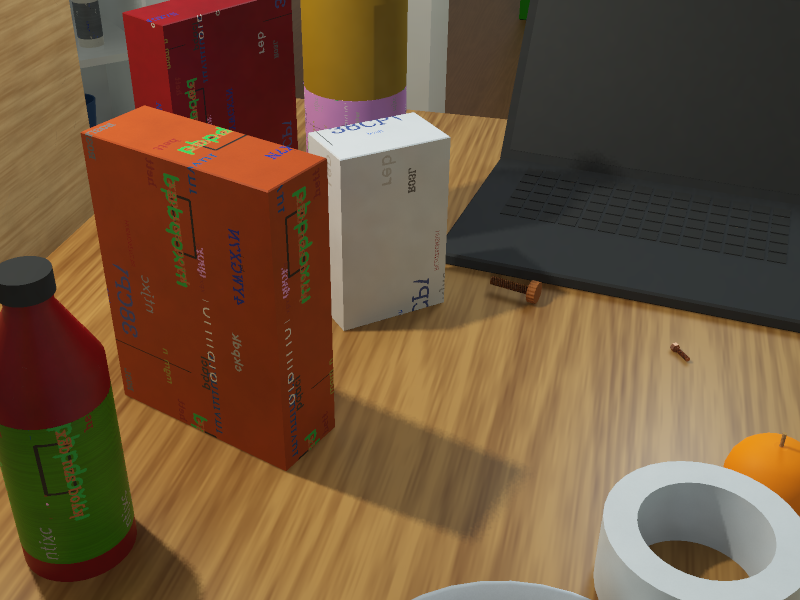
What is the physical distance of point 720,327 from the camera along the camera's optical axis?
0.821m

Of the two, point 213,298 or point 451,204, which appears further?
point 451,204

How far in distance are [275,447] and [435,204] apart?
0.800 ft

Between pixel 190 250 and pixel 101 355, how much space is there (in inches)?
3.98

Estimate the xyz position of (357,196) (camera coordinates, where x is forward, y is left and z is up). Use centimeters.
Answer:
(75.1, 3.2, 7.8)

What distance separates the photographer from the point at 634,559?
54.1 cm

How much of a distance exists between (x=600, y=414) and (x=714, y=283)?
20.8 centimetres

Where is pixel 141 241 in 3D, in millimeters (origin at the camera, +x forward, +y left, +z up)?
(640, 166, 38)

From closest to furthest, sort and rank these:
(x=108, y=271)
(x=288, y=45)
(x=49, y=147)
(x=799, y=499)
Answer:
(x=799, y=499), (x=108, y=271), (x=288, y=45), (x=49, y=147)

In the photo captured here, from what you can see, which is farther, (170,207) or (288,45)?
(288,45)

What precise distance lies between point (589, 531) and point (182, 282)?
0.301 meters

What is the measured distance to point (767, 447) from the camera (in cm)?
61.1

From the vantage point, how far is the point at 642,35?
1.028m

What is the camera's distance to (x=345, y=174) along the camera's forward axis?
73.7cm

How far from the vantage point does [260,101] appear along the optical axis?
0.973m

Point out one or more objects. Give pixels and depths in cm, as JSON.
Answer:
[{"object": "box", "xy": [217, 278], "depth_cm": 61.5}]

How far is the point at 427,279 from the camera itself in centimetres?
82.6

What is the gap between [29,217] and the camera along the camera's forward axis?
4.078ft
